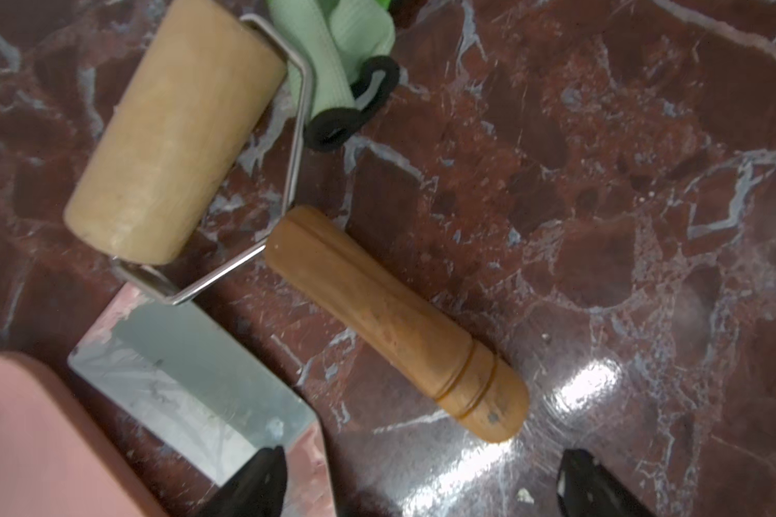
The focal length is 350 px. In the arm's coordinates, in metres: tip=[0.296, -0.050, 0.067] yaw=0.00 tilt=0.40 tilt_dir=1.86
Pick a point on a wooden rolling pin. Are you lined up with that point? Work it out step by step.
Wooden rolling pin: at (450, 365)
Spot straight below the gripper: (433, 398)
Offset right in the picture ≈ 0.006 m
Offset up in the picture ≈ 0.012 m
Picture right, in the arm's axes = (cos(yaw), sin(yaw)) = (cos(0.00), sin(0.00)) = (1.000, 0.000)
Picture up, in the arm's axes = (-sin(yaw), cos(yaw)) = (0.000, 1.000)
Move = offset right * picture right + offset up * picture up = 0.006 * (1.000, 0.000) + 0.012 * (0.000, 1.000) = (0.006, 0.012) m
Goal = tip + move = (0.296, -0.050) + (0.006, 0.012) = (0.302, -0.038) m
Length of the move = sqrt(0.006^2 + 0.012^2) = 0.013 m
Lined up (within 0.02 m)? 0.013 < 0.02, so yes
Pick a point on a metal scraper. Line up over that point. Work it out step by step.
Metal scraper: at (159, 359)
Spot straight below the gripper: (433, 398)
Offset right in the picture ≈ -0.127 m
Offset up in the picture ≈ 0.004 m
Picture right, in the arm's axes = (cos(yaw), sin(yaw)) = (cos(0.00), sin(0.00)) = (1.000, 0.000)
Picture up, in the arm's axes = (-sin(yaw), cos(yaw)) = (0.000, 1.000)
Move = offset right * picture right + offset up * picture up = -0.127 * (1.000, 0.000) + 0.004 * (0.000, 1.000) = (-0.127, 0.004) m
Goal = tip + move = (0.296, -0.050) + (-0.127, 0.004) = (0.169, -0.046) m
Length of the move = sqrt((-0.127)^2 + 0.004^2) = 0.127 m
Lined up to begin with (within 0.02 m)? 0.127 >= 0.02, so no
